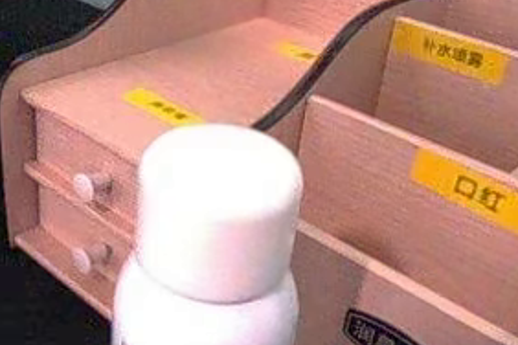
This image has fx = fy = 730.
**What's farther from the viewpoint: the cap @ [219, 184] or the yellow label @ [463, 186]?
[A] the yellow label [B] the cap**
[A] the yellow label

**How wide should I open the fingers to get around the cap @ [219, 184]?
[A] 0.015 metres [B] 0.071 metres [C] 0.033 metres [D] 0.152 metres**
[C] 0.033 metres

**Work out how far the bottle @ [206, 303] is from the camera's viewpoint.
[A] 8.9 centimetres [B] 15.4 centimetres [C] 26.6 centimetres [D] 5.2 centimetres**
[B] 15.4 centimetres

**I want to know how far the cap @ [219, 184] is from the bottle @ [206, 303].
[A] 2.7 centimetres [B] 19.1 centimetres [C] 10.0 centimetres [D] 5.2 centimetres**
[A] 2.7 centimetres

